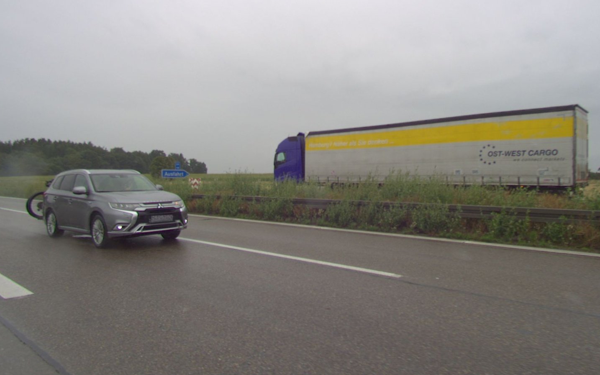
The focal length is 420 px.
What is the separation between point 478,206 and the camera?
9.65 m

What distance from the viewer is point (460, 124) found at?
17.9 meters

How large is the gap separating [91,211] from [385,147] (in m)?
14.0

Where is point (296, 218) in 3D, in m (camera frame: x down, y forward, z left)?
(0.99, 13.71, 0.12)

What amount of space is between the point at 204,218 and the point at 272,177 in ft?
9.65

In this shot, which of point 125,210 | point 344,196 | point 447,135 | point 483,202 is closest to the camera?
point 483,202

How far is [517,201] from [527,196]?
233 millimetres

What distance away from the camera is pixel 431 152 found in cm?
1884

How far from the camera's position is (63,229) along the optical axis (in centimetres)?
1025

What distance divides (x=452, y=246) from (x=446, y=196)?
1.47 meters

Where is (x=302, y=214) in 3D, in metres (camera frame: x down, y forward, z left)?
(0.82, 13.03, -0.09)

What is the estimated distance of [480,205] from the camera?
1014 centimetres

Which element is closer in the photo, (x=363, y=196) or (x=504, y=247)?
(x=504, y=247)

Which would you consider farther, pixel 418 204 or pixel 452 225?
pixel 418 204

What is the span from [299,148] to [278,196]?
32.1 ft

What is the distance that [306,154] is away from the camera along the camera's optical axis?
24.1 m

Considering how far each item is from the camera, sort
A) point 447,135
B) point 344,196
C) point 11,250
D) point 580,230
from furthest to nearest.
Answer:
point 447,135 → point 344,196 → point 11,250 → point 580,230

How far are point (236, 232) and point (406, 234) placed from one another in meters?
4.45

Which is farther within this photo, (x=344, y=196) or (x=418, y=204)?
(x=344, y=196)

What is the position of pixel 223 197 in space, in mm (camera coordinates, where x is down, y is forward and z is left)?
(373, 15808, 2860)

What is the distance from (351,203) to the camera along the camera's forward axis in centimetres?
1211

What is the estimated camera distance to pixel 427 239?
9.63m

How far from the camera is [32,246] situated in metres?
9.33
